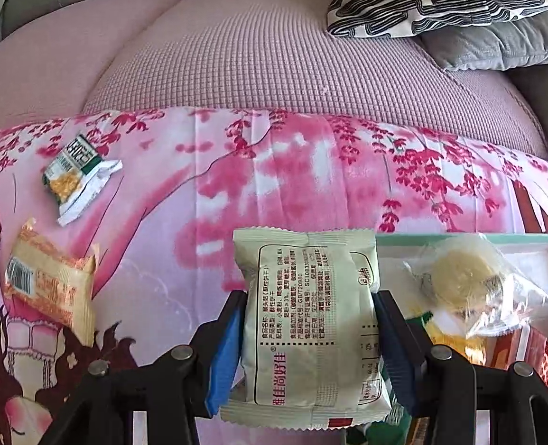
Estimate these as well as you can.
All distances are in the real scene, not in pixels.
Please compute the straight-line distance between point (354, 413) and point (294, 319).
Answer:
approx. 4.5 centimeters
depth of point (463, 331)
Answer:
approx. 12.9 centimeters
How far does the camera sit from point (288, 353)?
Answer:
approx. 9.7 centimeters
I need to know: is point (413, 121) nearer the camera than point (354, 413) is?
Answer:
no
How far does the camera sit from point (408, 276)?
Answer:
approx. 19.2 centimeters
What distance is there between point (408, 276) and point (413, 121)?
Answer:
approx. 19.7 centimeters
